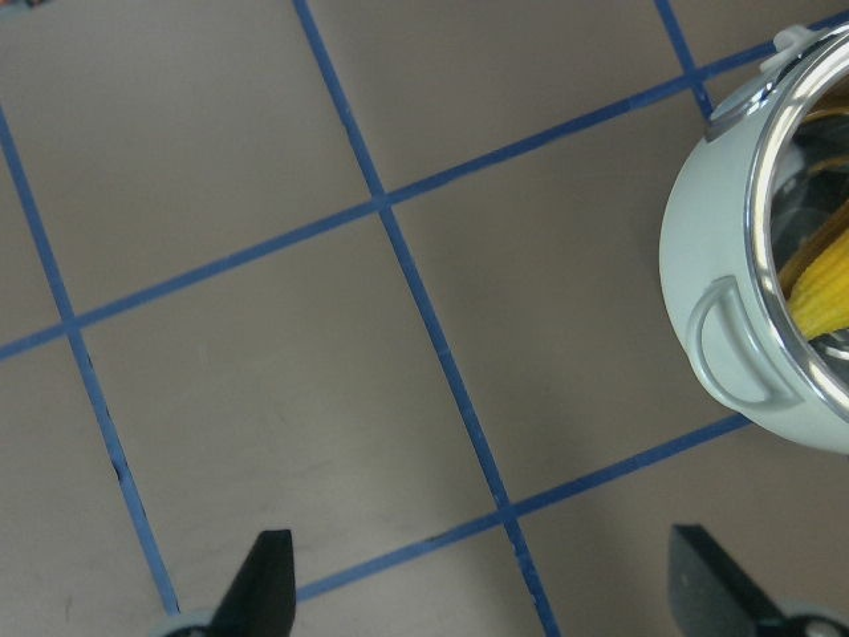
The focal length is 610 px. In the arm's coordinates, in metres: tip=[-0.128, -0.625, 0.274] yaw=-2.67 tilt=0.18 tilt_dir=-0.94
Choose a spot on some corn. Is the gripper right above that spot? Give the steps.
Corn: at (817, 304)
Where the gripper would land: (458, 430)
Gap right in the picture: about 0.206 m
Gap up in the picture: about 0.078 m
Picture right, in the arm's axes = (cos(yaw), sin(yaw)) = (cos(-2.67), sin(-2.67)) = (-0.891, -0.454)
Picture up, in the arm's axes = (-sin(yaw), cos(yaw)) = (0.454, -0.891)
Move = gap right * picture right + gap up * picture up = 0.206 * (-0.891, -0.454) + 0.078 * (0.454, -0.891) = (-0.148, -0.163) m
Goal = tip + move = (-0.128, -0.625) + (-0.148, -0.163) = (-0.276, -0.788) m
Distance to move = sqrt((-0.148)^2 + (-0.163)^2) = 0.220 m
Lined up (within 0.02 m)? 0.220 >= 0.02, so no
